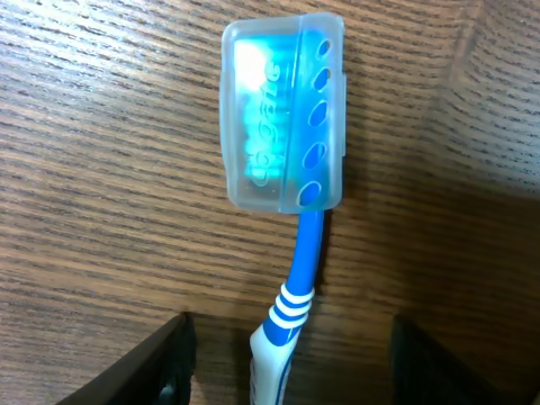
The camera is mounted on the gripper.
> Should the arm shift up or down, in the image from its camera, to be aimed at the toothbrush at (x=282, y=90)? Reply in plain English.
Looks like up.
